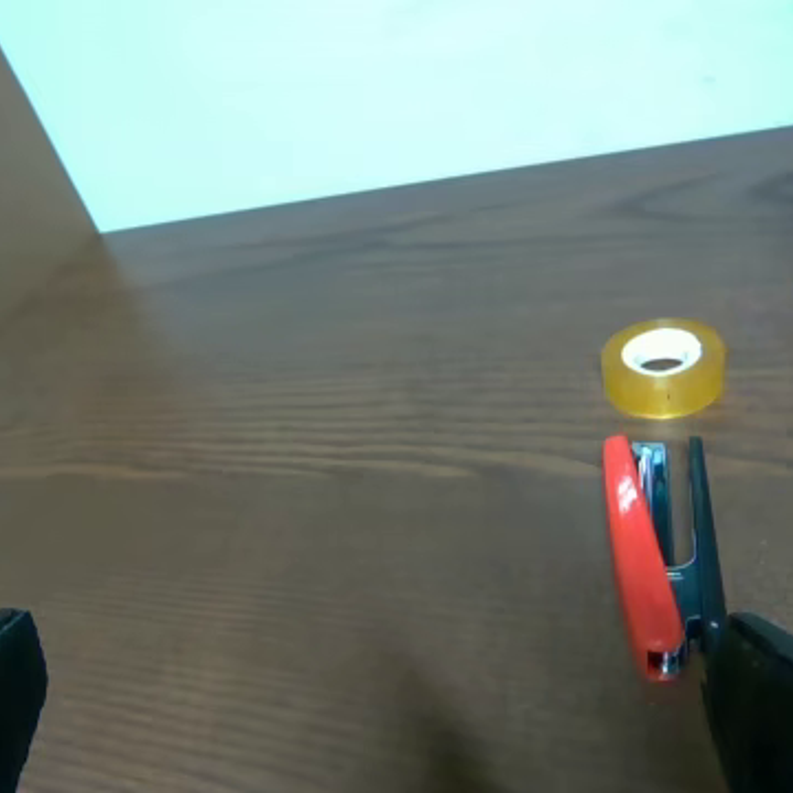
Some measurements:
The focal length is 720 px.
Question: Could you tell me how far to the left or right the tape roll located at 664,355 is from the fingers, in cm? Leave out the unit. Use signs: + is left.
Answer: -14.2

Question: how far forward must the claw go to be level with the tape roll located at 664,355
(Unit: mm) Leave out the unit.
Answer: 246

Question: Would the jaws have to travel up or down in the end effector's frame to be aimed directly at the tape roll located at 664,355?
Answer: down

